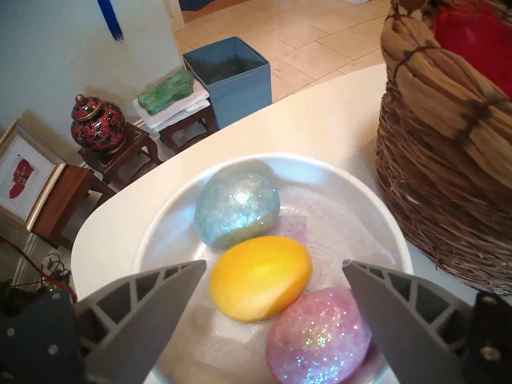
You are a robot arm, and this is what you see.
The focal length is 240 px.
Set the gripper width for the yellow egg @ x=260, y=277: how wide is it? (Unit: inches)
~1.4 inches
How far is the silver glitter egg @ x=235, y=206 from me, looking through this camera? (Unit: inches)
~5.0 inches
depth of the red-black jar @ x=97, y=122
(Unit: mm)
~806 millimetres
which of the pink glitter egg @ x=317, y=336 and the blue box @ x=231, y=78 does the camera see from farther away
the blue box
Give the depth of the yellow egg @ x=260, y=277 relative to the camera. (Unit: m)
~0.109 metres
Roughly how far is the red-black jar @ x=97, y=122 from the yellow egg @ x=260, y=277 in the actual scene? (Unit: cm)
~99.4 centimetres
